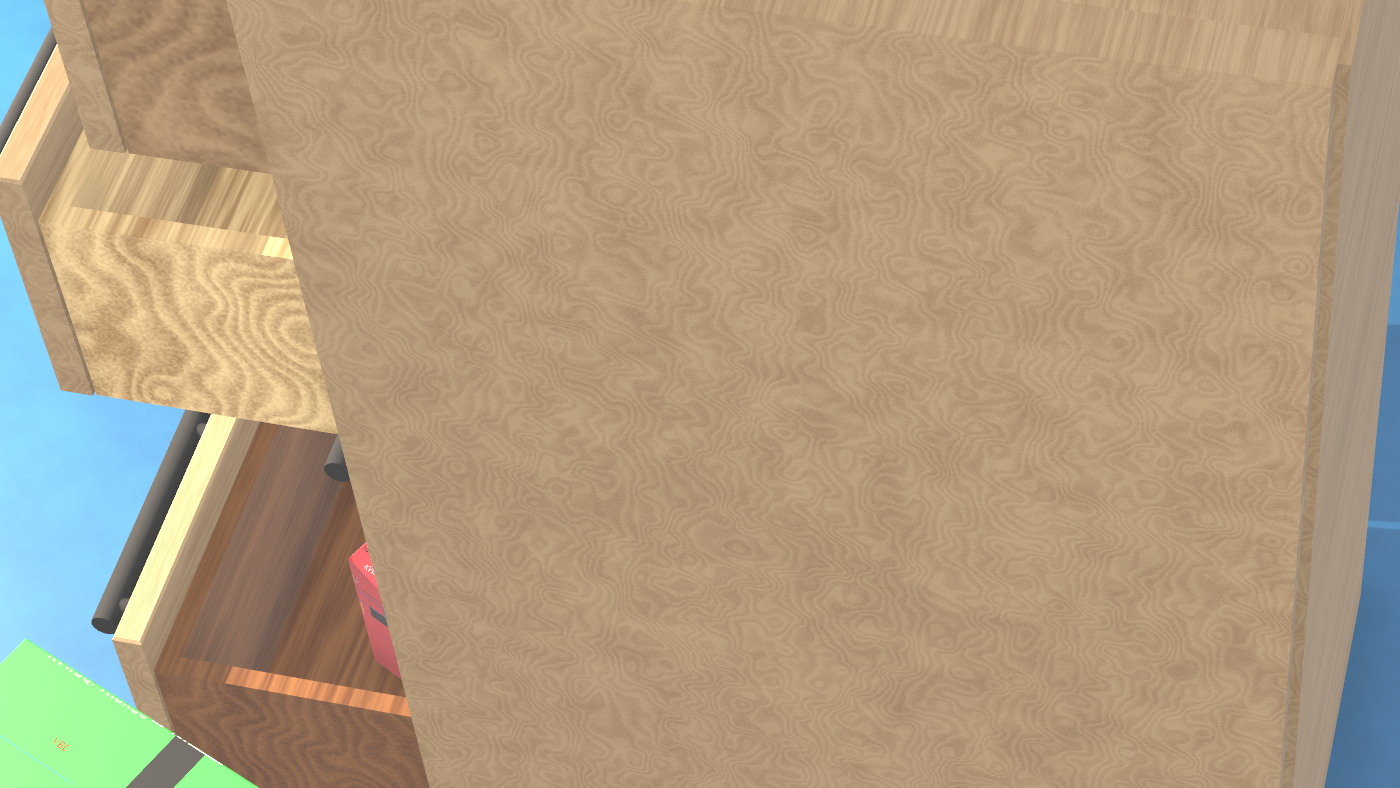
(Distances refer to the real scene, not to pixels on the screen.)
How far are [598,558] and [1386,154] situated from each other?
28.7 cm

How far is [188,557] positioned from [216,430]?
0.056m

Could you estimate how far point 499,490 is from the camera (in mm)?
1177

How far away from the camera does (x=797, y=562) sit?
1165mm

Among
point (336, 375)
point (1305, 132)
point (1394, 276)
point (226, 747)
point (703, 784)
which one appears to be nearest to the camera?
point (1305, 132)

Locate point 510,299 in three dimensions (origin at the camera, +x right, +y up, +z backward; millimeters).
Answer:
(-57, 28, -1097)

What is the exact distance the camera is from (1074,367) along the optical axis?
105.2 centimetres

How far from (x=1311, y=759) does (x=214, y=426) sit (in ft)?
1.460

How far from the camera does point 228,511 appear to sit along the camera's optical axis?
4.689ft

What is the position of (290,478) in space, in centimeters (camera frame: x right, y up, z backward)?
(-16.6, -3.4, -147.8)

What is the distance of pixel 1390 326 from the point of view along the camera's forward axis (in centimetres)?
157.8

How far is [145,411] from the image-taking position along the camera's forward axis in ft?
5.269

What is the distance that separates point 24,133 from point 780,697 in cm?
31.3

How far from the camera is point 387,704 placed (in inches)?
53.74

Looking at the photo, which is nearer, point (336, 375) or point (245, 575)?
point (336, 375)

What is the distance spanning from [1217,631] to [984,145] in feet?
0.721

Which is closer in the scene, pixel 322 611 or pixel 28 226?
pixel 28 226

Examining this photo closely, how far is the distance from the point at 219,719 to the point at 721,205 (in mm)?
447

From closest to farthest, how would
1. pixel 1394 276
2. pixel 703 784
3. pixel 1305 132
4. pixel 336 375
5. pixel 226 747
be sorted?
1. pixel 1305 132
2. pixel 336 375
3. pixel 703 784
4. pixel 226 747
5. pixel 1394 276

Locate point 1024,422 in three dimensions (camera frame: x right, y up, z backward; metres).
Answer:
(0.096, -0.008, -1.078)

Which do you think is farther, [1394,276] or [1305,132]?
[1394,276]

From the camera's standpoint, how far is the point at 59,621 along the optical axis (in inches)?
60.52

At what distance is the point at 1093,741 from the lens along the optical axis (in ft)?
3.937
